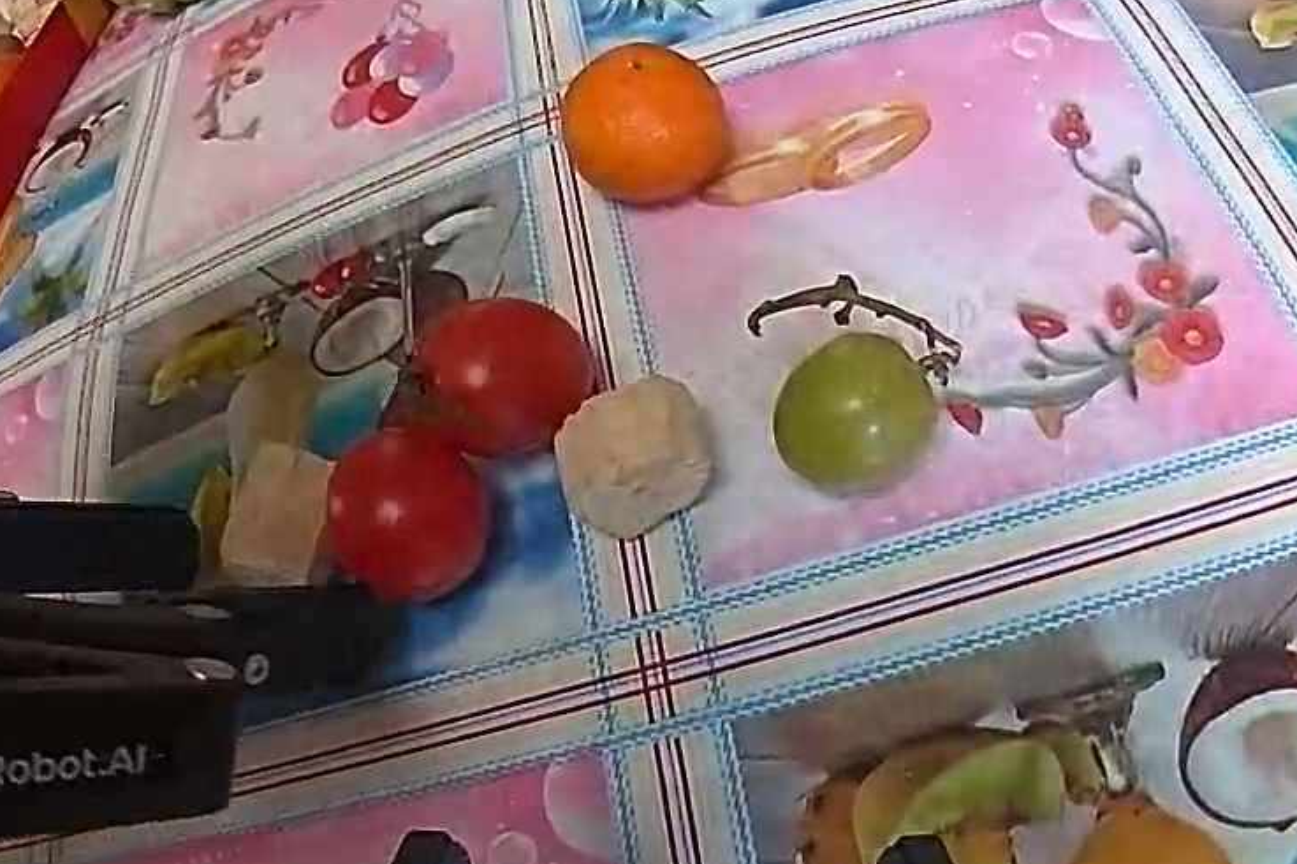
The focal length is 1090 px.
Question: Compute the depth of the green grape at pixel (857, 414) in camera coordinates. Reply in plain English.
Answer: The green grape at pixel (857, 414) appears at a camera distance of 17.5 centimeters.

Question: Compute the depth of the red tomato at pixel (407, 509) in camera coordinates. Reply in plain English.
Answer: The red tomato at pixel (407, 509) appears at a camera distance of 18.8 centimeters.

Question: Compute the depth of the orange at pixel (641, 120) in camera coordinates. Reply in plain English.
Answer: The orange at pixel (641, 120) appears at a camera distance of 20.9 centimeters.

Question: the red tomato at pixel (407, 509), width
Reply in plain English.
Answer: Measured across, the red tomato at pixel (407, 509) comes to 3.0 centimeters.

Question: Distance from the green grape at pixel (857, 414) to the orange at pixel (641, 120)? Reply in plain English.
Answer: From the orange at pixel (641, 120) to the green grape at pixel (857, 414) it is 8.4 centimeters.

